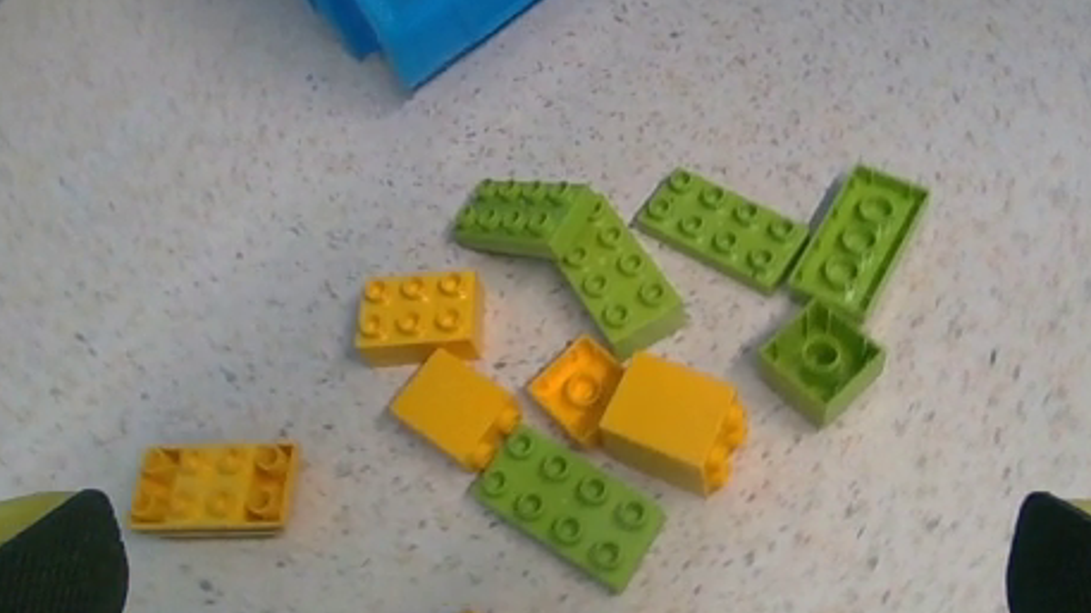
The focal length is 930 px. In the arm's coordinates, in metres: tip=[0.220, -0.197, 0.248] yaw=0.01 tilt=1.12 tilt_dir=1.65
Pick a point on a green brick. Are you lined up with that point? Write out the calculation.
Green brick: at (538, 485)
Going straight down, the gripper lands: below the picture
Error right in the picture ≈ -0.046 m
Error up in the picture ≈ 0.089 m
Picture right, in the arm's axes = (cos(yaw), sin(yaw)) = (cos(0.01), sin(0.01)) = (1.000, 0.010)
Picture up, in the arm's axes = (-sin(yaw), cos(yaw)) = (-0.010, 1.000)
Move = error right × picture right + error up × picture up = -0.046 × (1.000, 0.010) + 0.089 × (-0.010, 1.000) = (-0.047, 0.089) m
New position = tip + move = (0.220, -0.197) + (-0.047, 0.089) = (0.173, -0.108) m
Length of the move = √((-0.047)² + 0.089²) = 0.101 m
Lined up (within 0.02 m)? 0.101 ≥ 0.02, so no
